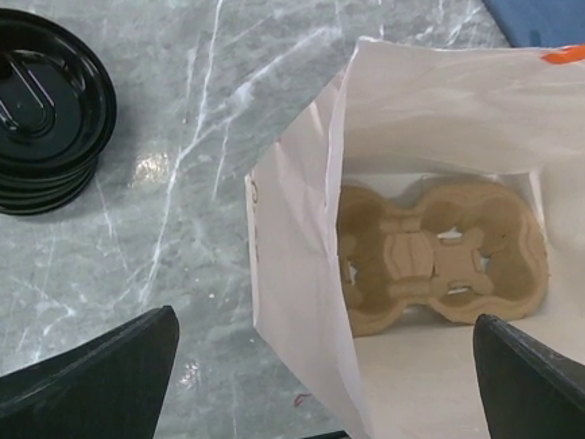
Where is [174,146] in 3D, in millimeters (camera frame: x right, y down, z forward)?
(-82, -51, 387)

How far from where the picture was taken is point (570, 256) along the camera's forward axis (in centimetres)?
34.9

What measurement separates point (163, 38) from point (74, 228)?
0.479 feet

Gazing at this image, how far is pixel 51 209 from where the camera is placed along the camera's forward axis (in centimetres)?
34.6

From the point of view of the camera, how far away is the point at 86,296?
371mm

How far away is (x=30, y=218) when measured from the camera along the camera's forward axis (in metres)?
0.367

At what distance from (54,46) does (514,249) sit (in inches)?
12.98

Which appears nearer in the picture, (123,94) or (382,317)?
(382,317)

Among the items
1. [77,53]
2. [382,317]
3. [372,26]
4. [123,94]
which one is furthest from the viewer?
[372,26]

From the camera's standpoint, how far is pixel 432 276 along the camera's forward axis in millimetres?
405

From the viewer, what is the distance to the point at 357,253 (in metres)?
0.387

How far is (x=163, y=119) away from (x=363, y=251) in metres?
0.169

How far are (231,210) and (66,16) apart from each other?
0.168 metres

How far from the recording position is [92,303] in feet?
1.219

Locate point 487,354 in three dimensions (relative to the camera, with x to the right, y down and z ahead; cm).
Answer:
(4.9, 3.4, 12.7)

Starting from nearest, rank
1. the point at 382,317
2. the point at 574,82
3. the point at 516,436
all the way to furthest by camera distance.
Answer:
the point at 516,436 → the point at 574,82 → the point at 382,317

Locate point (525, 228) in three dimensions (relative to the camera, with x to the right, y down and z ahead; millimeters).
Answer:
(176, 6, 385)

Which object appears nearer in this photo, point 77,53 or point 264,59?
point 77,53

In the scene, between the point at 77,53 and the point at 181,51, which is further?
the point at 181,51

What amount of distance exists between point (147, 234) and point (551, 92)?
0.280 metres

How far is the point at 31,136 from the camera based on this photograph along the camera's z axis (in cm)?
30.3

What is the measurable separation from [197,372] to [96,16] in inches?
10.07

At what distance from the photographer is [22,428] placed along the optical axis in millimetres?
81
